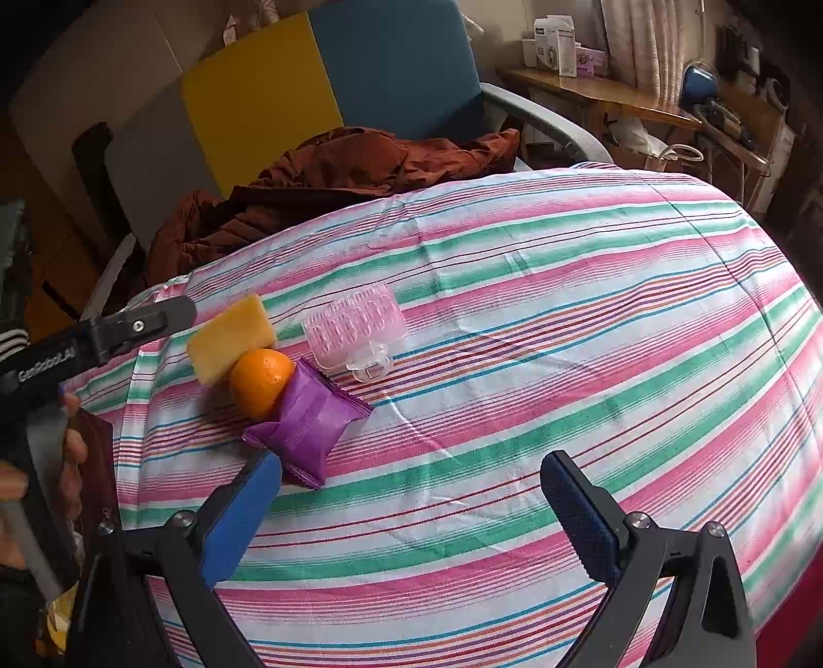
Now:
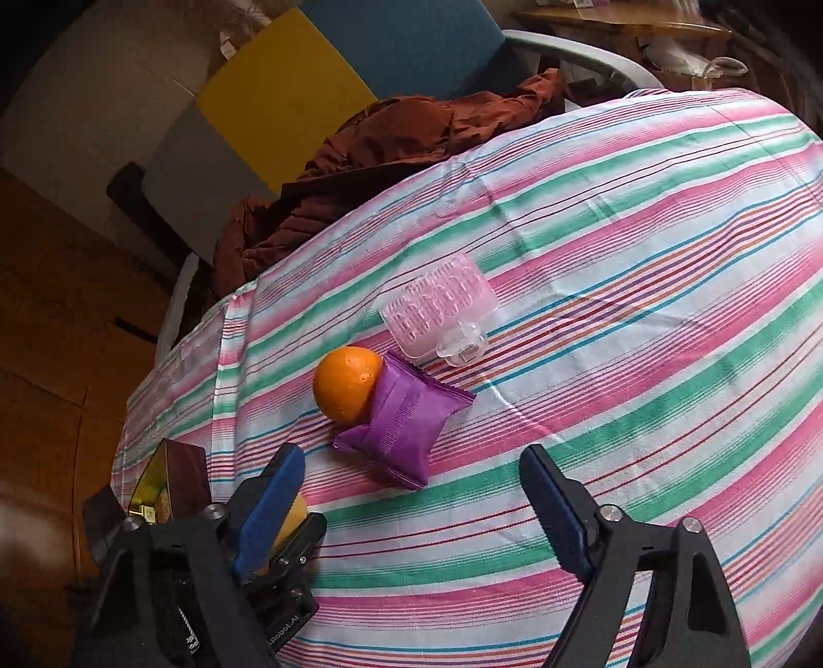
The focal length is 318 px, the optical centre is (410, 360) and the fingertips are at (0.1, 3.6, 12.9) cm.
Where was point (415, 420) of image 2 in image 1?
[319, 424]
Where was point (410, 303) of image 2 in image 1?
[329, 319]
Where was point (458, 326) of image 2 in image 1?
[368, 345]
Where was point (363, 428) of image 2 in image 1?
[272, 424]
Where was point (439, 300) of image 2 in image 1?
[355, 320]
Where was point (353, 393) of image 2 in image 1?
[265, 392]
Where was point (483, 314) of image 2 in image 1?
[392, 339]
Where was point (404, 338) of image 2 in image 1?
[319, 349]
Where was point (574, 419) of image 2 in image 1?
[463, 438]
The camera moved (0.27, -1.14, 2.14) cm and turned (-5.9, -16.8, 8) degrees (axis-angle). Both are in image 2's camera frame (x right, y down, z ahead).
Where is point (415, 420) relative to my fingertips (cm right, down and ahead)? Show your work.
Same point in image 1: (319, 424)
Lens distortion: small
Without the rotation = (319, 424) rotated by (5.9, 16.8, -8) degrees = (422, 394)
Disparity in y = 394 - 420 = -26 px
Pixels from centre = 394 - 360 = 34 px
Depth = (focal length * move down - pixels from centre * move ahead) / disparity = (318 * (-1.14) - 34 * 2.14) / (-26) = (-362.52 - 72.76) / (-26) = -435.28 / (-26) = 16.7 cm
Right of the camera = (x - centre x) * depth / focal length = (415 - 410) * 16.7 / 318 = 0.3 cm
Down from the camera = (y - centre y) * depth / focal length = (420 - 360) * 16.7 / 318 = 3.2 cm
Offset = (right, down, depth) - fingertips = (0.3, 3.2, 16.7) - (0.1, 3.6, 12.9) = (0.2, -0.4, 3.8) cm
Is that point where the fingertips would close? no
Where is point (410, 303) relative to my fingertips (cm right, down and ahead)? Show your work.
Same point in image 1: (329, 319)
Lens distortion: small
Without the rotation = (329, 319) rotated by (5.9, 16.8, -8) degrees = (416, 292)
Disparity in y = 292 - 303 = -11 px
Pixels from centre = 292 - 360 = -68 px
Depth = (focal length * move down - pixels from centre * move ahead) / disparity = (318 * (-1.14) - (-68) * 2.14) / (-11) = (-362.52 - (-145.52)) / (-11) = -217 / (-11) = 19.7 cm
Right of the camera = (x - centre x) * depth / focal length = (410 - 410) * 19.7 / 318 = 0.0 cm
Down from the camera = (y - centre y) * depth / focal length = (303 - 360) * 19.7 / 318 = -3.5 cm
Offset = (right, down, depth) - fingertips = (0.0, -3.5, 19.7) - (0.1, 3.6, 12.9) = (-0.1, -7.1, 6.8) cm
Is that point where the fingertips would close? no
